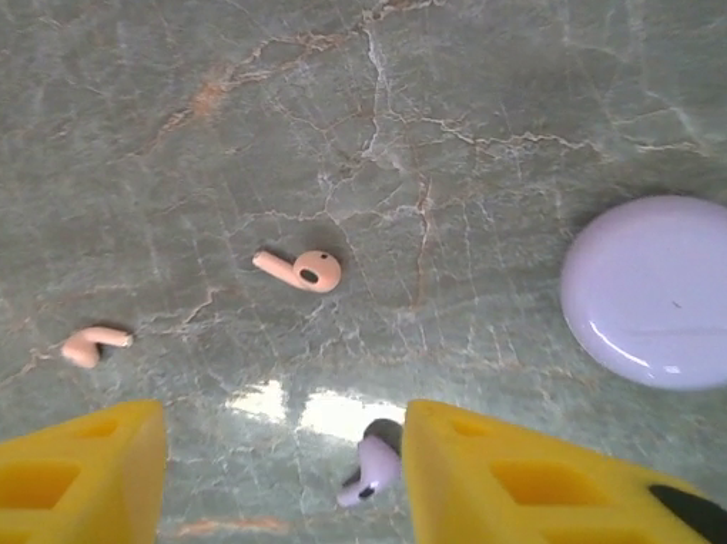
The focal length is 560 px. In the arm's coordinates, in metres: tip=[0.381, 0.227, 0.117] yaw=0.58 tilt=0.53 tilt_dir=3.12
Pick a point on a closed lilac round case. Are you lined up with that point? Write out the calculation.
Closed lilac round case: at (659, 291)
Spot straight below the gripper: (414, 279)
Offset right in the image ≈ 0.064 m
Offset up in the image ≈ 0.010 m (measured parallel to the ground, though from here the point appears below the landing spot)
Image right, in the arm's axes = (cos(yaw), sin(yaw)) = (cos(0.58), sin(0.58)) = (0.836, 0.548)
Image up, in the arm's axes = (-sin(yaw), cos(yaw)) = (-0.548, 0.836)
Move = offset right · image right + offset up · image up = 0.064 · (0.836, 0.548) + 0.010 · (-0.548, 0.836) = (0.048, 0.043) m
New position = tip + move = (0.381, 0.227) + (0.048, 0.043) = (0.429, 0.270) m
Length of the move = √(0.048² + 0.043²) = 0.064 m
Lined up (within 0.02 m)? 0.064 ≥ 0.02, so no
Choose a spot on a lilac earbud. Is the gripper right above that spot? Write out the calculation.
Lilac earbud: at (369, 472)
Spot straight below the gripper: (414, 279)
Offset right in the image ≈ -0.009 m
Offset up in the image ≈ -0.066 m
Image right, in the arm's axes = (cos(yaw), sin(yaw)) = (cos(0.58), sin(0.58)) = (0.836, 0.548)
Image up, in the arm's axes = (-sin(yaw), cos(yaw)) = (-0.548, 0.836)
Move = offset right · image right + offset up · image up = -0.009 · (0.836, 0.548) + (-0.066) · (-0.548, 0.836) = (0.029, -0.060) m
New position = tip + move = (0.381, 0.227) + (0.029, -0.060) = (0.410, 0.167) m
Length of the move = √(0.029² + (-0.060)²) = 0.067 m
Lined up (within 0.02 m)? 0.067 ≥ 0.02, so no
